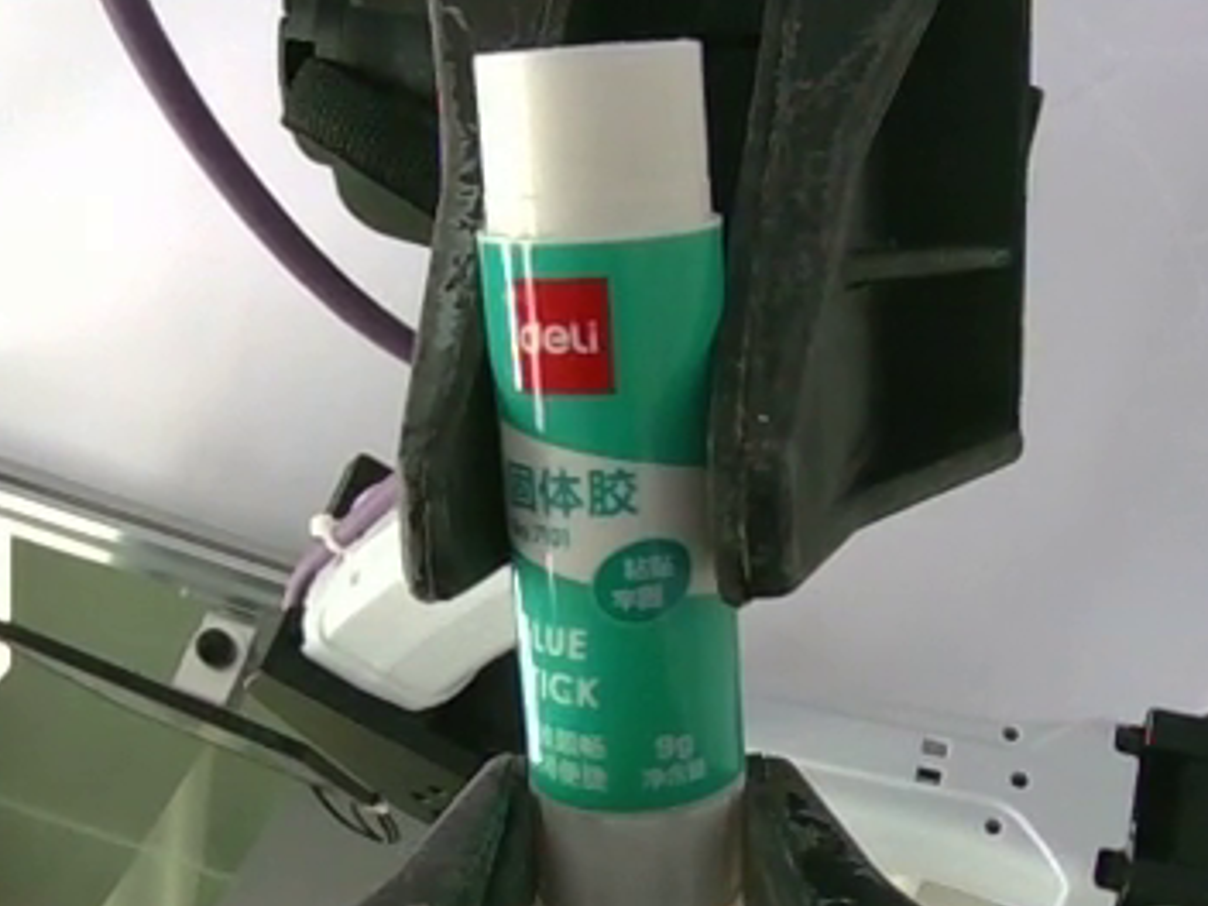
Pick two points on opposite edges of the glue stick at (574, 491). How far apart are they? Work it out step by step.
True span ≈ 1.6 cm
Opposite edges: (505, 495), (703, 486)
Span in the image = √((703 - 505)² + (495 - 486)²) = 198 px
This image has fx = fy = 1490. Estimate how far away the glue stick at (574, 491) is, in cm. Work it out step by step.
Distance from the camera = focal length · true span / span in the image = 1490 · 1.6 / 198 = 12.0 cm
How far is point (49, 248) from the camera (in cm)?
81.7
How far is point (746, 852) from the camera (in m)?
0.130
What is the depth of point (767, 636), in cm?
87.3
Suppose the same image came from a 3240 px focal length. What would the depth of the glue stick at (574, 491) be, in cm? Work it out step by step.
Distance from the camera = focal length · true span / span in the image = 3240 · 1.6 / 198 = 26.2 cm
